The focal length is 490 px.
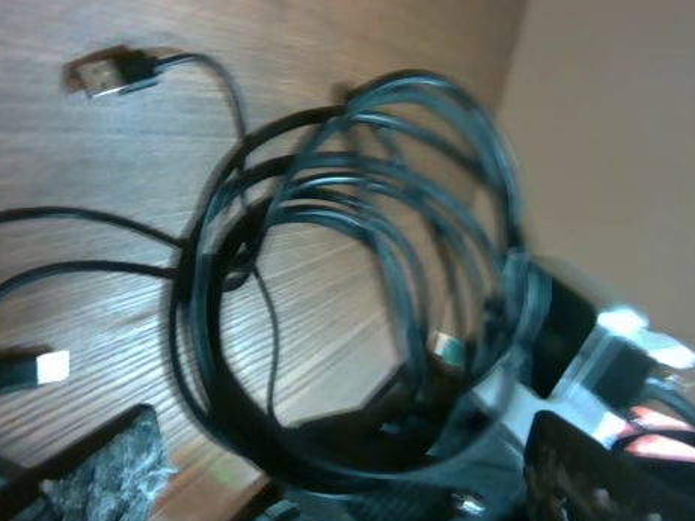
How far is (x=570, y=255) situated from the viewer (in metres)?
0.76

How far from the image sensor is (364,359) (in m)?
0.57

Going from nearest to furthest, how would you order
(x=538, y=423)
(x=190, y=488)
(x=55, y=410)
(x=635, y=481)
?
(x=635, y=481), (x=538, y=423), (x=55, y=410), (x=190, y=488)

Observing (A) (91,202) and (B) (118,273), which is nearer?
(A) (91,202)

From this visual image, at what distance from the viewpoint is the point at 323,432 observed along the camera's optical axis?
136 millimetres

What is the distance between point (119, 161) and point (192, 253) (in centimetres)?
7.0

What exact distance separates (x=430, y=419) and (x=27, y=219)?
0.17 m

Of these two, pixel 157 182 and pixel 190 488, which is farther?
pixel 190 488

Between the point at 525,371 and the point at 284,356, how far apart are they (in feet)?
0.81

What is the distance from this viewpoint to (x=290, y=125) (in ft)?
1.01

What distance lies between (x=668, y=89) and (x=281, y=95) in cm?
60.3

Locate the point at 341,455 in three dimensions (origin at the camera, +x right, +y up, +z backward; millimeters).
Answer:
(-2, -53, -132)

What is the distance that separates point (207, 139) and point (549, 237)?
2.114 ft

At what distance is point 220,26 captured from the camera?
0.24m

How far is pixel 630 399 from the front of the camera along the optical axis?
0.542ft

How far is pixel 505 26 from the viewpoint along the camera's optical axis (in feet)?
2.10

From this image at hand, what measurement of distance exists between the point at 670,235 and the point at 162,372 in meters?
0.70

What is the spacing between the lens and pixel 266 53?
26.9cm

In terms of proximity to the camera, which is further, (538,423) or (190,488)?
(190,488)

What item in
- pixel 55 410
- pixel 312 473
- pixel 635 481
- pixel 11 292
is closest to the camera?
pixel 635 481

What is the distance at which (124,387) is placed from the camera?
25.7 cm

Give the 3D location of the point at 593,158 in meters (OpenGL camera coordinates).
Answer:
(0.359, 0.149, -0.710)

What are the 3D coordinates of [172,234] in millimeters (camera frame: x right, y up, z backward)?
(-90, 14, -252)
